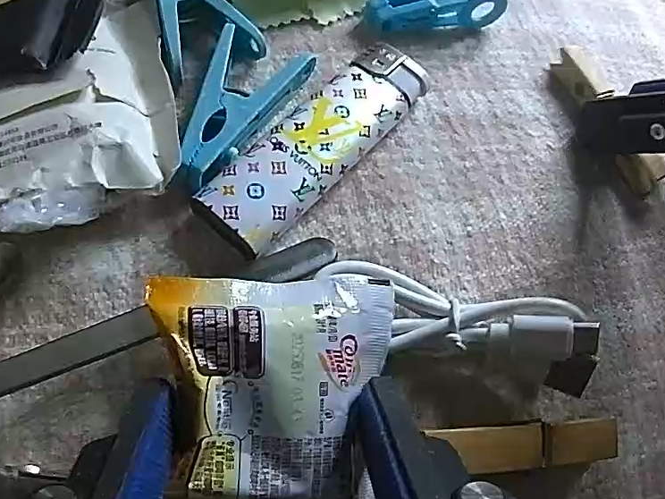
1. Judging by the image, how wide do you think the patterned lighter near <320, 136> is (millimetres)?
22 millimetres wide.
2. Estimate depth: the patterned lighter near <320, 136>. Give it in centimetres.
That's 13.7 centimetres.
